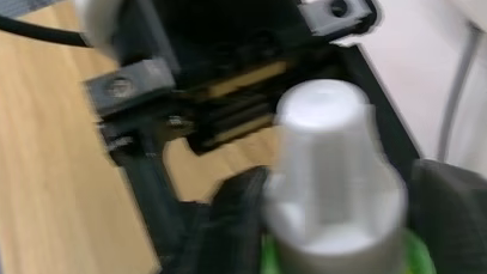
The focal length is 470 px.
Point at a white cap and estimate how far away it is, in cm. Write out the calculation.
Pixel: (335, 196)
Endpoints: (266, 194), (406, 198)
Size in pixels = sqrt((406 - 266)^2 + (198 - 194)^2) = 140 px
True size ≈ 2.6 cm
Distance = focal length * true size / size in pixels = 470 * 2.6 / 140 = 8.7 cm
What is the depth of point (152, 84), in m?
0.115
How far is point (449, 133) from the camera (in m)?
0.301
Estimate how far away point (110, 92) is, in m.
0.113
